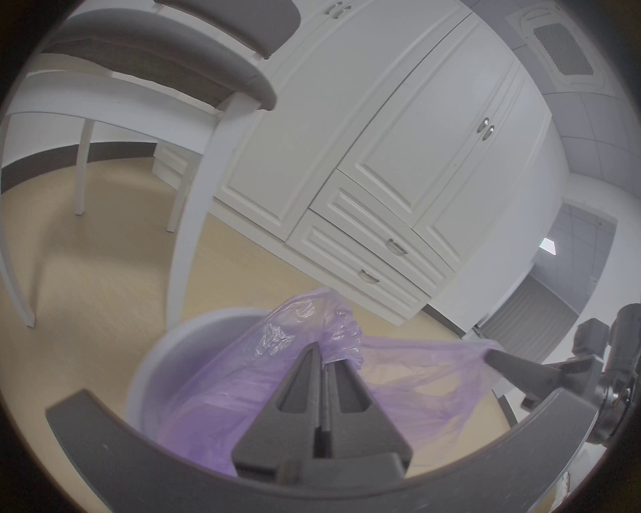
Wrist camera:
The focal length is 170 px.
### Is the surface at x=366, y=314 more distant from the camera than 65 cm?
Yep.

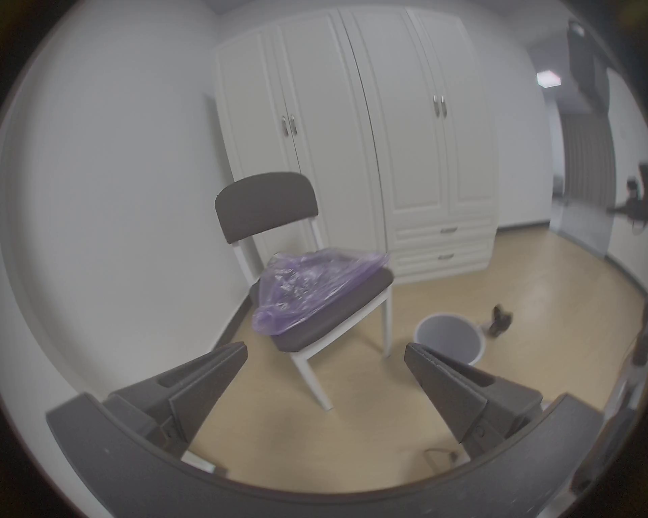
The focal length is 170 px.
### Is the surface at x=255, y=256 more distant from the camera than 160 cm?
Nope.

